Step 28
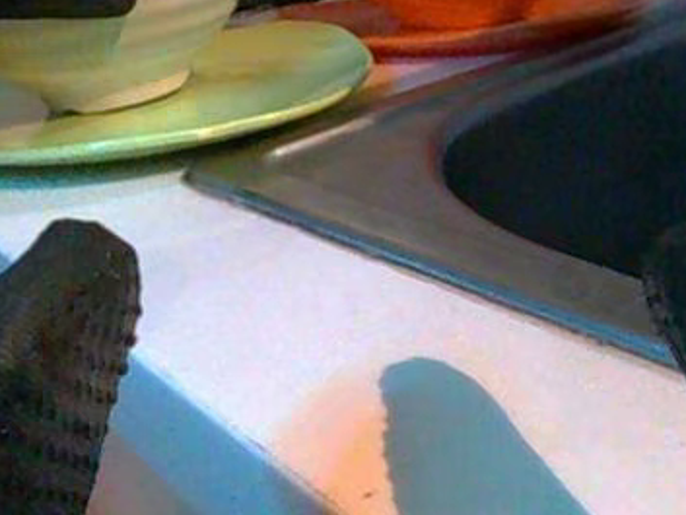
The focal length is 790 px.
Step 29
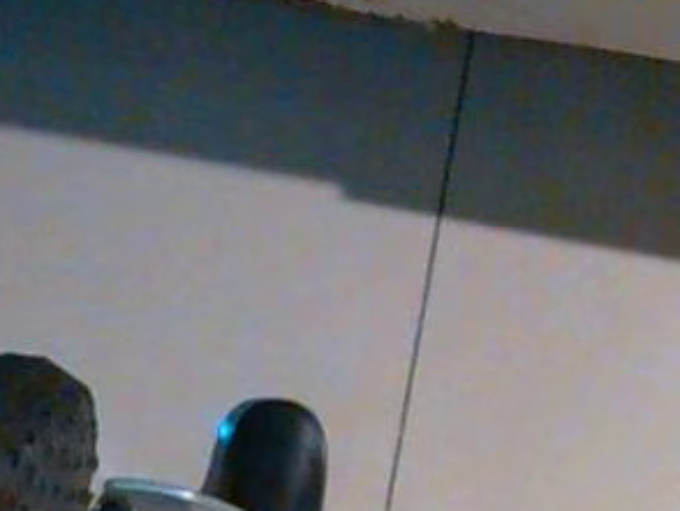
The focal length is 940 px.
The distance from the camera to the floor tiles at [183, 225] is 24.4 inches.
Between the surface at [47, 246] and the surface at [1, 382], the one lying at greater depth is the surface at [47, 246].
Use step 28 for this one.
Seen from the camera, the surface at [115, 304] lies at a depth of 3.6 inches.
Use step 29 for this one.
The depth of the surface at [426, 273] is 24.0 inches.
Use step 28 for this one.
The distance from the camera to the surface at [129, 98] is 12.8 inches.
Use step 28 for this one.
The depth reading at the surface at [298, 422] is 6.0 inches.
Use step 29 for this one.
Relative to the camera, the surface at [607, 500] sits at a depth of 23.3 inches.
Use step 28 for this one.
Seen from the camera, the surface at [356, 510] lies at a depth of 5.2 inches.
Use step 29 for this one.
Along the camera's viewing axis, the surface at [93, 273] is 24.4 inches out.
